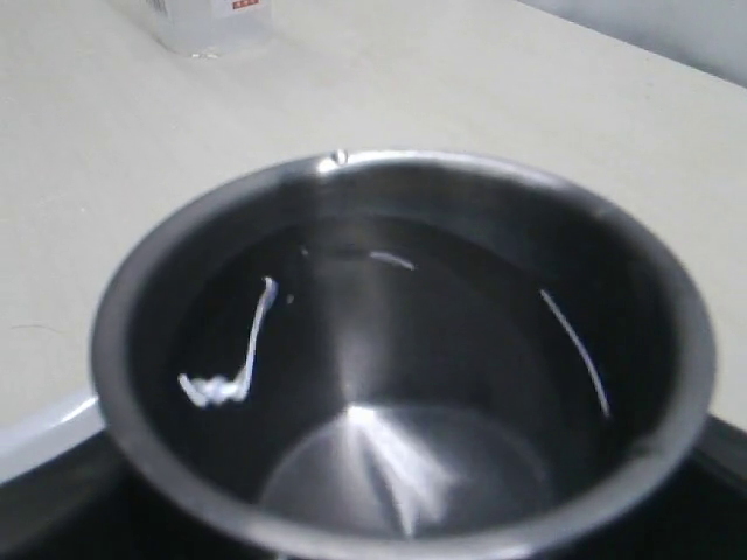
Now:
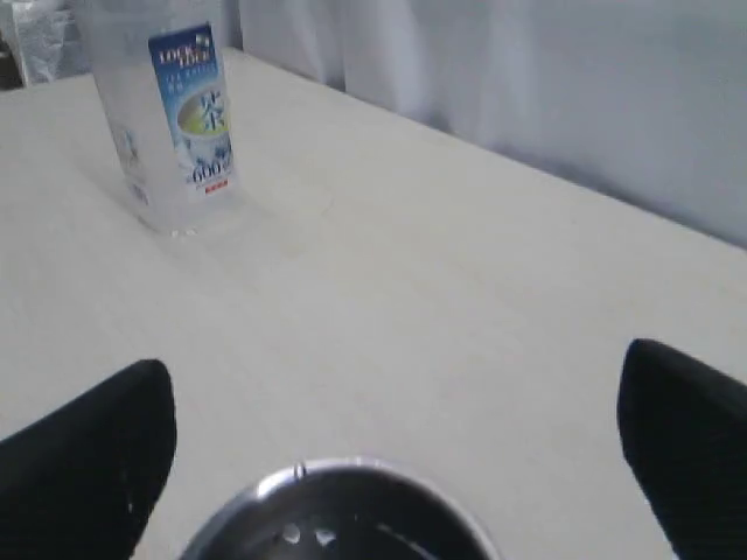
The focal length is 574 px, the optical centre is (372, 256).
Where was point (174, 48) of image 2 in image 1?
out of view
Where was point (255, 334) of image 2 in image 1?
[280, 155]
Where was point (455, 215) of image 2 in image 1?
[512, 70]
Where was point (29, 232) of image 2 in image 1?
[33, 40]
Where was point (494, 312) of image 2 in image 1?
[554, 162]
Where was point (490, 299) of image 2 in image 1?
[550, 150]
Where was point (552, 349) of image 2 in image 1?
[620, 203]
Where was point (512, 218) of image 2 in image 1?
[577, 79]
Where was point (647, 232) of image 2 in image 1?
[730, 106]
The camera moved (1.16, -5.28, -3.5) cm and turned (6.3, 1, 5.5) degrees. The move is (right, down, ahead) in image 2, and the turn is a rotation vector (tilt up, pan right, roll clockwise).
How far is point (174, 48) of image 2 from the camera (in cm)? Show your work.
In image 1: out of view, so can't triangulate
Depth by eye ≈ 31.3 cm
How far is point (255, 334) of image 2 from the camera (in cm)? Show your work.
In image 1: (280, 155)
Lens distortion: small
Without the rotation = (280, 155) rotated by (-6.3, -1, -5.5) degrees = (265, 228)
Parallax in y = 228 - 334 = -106 px
Pixels from centre = 228 - 256 = -28 px
Depth = (focal length · move down - pixels from centre · move ahead) / parallax = (574 · (-5.28) - (-28) · (-3.5)) / (-106) = (-3030.72 - 98) / (-106) = -3128.72 / (-106) = 29.5 cm
